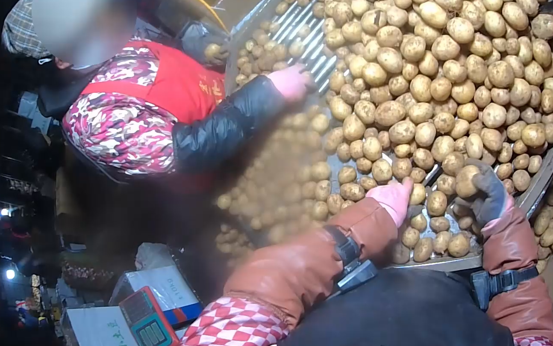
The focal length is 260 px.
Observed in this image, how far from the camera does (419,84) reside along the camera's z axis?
485 millimetres

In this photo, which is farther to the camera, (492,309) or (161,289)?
(161,289)

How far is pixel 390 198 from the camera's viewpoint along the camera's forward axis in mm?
468

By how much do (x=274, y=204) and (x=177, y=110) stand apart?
14.16 inches

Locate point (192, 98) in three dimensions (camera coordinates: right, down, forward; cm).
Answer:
(-21.6, -18.5, 62.8)

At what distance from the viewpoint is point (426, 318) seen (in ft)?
0.720

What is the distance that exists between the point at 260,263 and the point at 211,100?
512 millimetres

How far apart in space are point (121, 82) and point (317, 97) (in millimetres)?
513

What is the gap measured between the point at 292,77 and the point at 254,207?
1.269ft

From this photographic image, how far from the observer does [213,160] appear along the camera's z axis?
1.931ft

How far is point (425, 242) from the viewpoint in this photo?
496mm

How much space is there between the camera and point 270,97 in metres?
0.586

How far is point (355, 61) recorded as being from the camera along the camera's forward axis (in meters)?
0.575

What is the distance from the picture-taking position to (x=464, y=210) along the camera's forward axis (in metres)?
0.443

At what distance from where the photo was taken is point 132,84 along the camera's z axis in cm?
49.5

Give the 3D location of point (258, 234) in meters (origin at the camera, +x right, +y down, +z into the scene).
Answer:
(-0.054, 0.182, 0.769)

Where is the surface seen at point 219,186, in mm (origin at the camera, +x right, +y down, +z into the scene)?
(-186, 45, 852)

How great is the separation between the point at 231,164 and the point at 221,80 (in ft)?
0.940

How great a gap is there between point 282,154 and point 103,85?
49.7cm
